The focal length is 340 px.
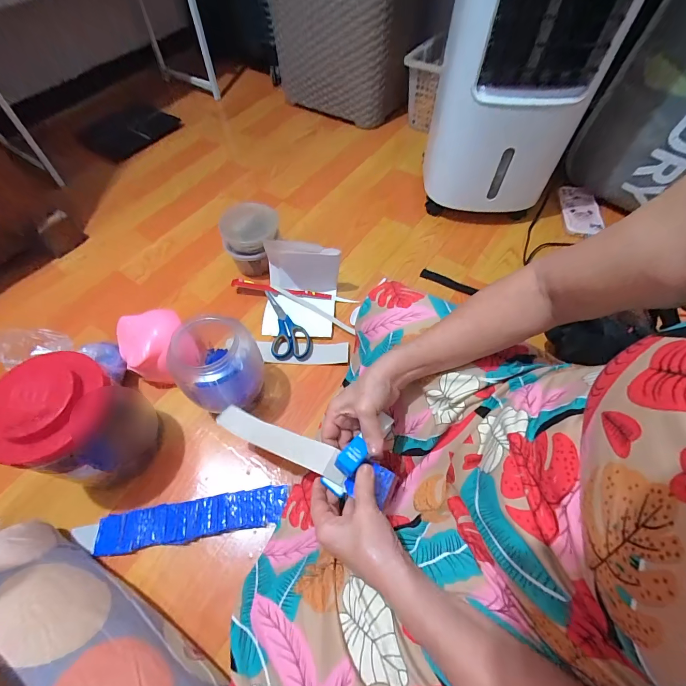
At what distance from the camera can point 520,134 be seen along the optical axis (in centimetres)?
62.5

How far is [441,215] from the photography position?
2.663 feet

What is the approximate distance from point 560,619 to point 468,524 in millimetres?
104

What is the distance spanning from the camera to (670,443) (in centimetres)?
19.7

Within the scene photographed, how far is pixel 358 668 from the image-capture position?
27.7 cm

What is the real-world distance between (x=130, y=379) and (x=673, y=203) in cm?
69.4

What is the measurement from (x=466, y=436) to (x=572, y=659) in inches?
8.11

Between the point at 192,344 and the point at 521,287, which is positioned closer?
the point at 521,287

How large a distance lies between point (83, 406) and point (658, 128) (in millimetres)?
1037

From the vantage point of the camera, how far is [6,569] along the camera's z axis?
342 millimetres

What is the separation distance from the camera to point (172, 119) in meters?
1.03

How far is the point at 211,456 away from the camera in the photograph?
0.51 meters

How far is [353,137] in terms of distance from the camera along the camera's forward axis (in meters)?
1.04

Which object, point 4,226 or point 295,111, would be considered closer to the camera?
point 4,226

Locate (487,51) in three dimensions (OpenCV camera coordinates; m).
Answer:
(0.216, -0.436, 0.550)

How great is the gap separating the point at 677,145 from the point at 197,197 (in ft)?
3.32

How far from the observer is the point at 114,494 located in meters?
0.48

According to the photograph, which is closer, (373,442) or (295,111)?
(373,442)

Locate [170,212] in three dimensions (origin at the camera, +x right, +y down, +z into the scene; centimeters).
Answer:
(-44.3, -32.9, 87.8)

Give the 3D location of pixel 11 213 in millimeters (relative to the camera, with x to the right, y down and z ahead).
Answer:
(-742, -285, 753)

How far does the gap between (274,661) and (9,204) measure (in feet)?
3.29

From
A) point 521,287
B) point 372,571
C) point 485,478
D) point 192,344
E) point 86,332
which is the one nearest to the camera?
point 372,571

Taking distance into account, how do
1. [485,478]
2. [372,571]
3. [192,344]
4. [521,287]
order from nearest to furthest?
1. [372,571]
2. [485,478]
3. [521,287]
4. [192,344]
